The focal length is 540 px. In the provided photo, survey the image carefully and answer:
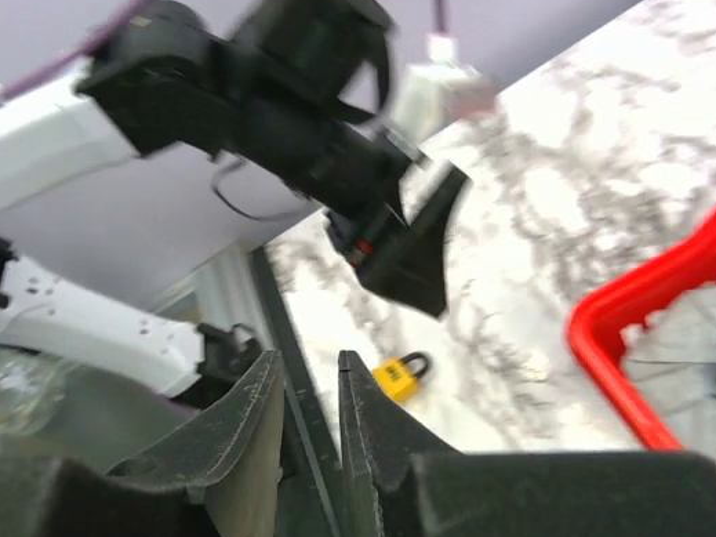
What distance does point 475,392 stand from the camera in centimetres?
55.8

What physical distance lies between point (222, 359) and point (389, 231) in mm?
273

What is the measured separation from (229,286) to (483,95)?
0.525 meters

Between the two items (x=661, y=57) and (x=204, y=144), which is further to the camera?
(x=661, y=57)

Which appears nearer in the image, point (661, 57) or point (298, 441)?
point (298, 441)

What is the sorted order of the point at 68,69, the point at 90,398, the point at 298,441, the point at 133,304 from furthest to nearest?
the point at 133,304 → the point at 90,398 → the point at 298,441 → the point at 68,69

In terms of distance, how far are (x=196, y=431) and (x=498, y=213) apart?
62.0 centimetres

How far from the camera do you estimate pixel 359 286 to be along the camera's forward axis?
699mm

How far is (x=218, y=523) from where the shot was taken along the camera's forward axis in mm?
73

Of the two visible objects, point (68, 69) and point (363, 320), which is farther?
point (363, 320)

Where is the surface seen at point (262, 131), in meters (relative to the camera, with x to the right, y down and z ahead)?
(-0.059, -0.083, 0.333)

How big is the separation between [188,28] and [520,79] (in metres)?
0.581

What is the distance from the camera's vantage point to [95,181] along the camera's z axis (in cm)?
69.8

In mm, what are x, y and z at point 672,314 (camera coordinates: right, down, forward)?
(175, 26, 307)

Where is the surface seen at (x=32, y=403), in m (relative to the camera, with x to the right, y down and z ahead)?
(-0.491, 0.204, 0.779)

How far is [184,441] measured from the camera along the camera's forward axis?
3.33 inches

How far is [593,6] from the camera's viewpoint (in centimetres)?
78.4

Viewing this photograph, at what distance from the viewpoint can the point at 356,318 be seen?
674mm

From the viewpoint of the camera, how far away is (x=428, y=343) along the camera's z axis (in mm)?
613

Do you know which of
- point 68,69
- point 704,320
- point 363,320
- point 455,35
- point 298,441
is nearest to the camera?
point 704,320

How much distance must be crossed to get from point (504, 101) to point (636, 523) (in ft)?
2.619

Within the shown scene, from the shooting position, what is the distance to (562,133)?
2.274 feet

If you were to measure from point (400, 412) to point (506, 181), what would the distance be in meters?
0.631
